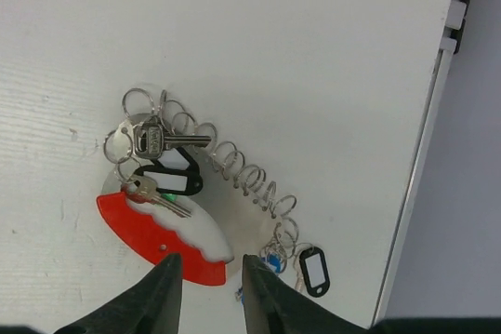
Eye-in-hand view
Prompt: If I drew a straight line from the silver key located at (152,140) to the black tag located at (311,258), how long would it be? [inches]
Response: Approx. 6.6 inches

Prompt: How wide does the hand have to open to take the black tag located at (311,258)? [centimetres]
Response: Approx. 2.3 centimetres

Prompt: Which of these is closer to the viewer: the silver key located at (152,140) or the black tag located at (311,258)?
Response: The silver key

